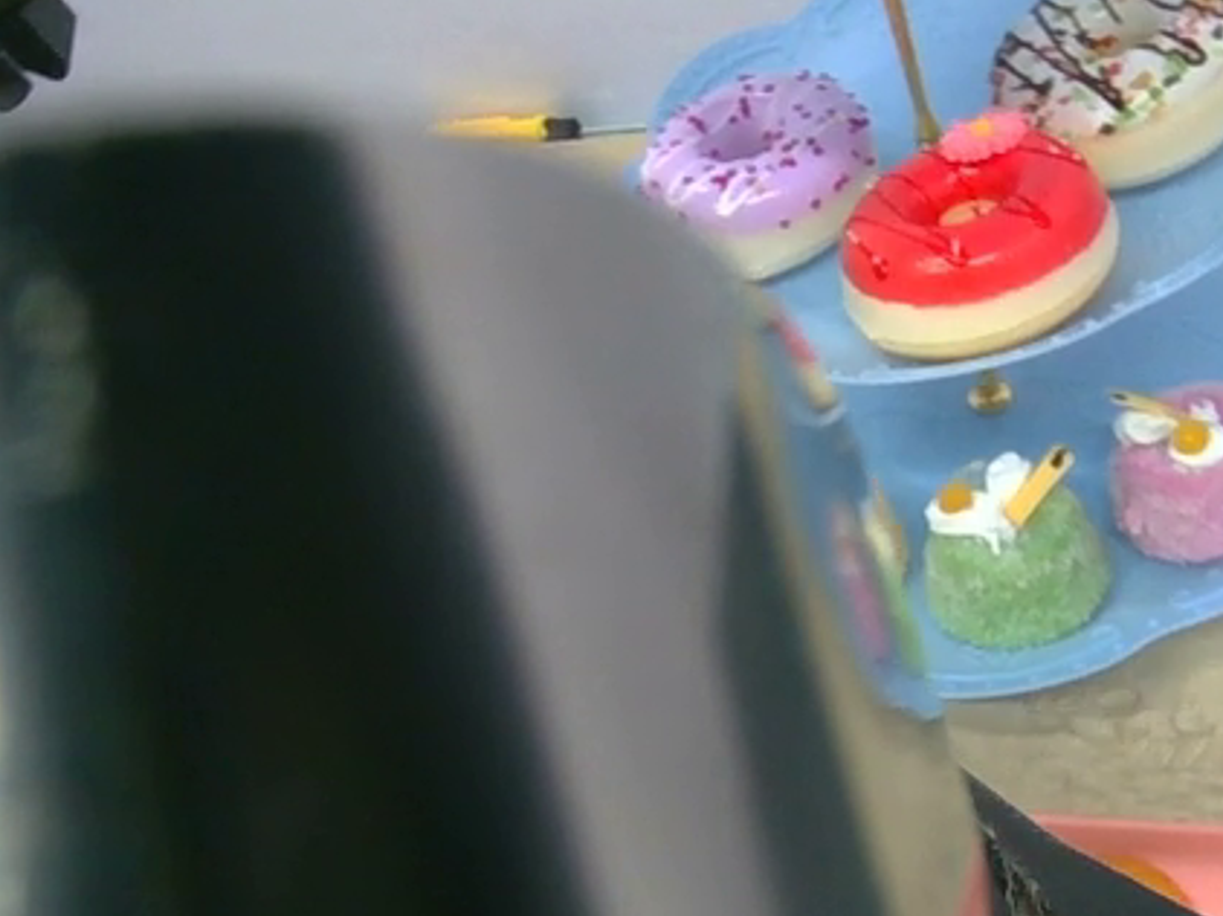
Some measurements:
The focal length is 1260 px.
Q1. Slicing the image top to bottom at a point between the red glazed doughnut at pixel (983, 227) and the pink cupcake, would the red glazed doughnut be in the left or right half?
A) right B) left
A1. B

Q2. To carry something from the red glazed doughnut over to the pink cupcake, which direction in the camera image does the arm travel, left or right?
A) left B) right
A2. B

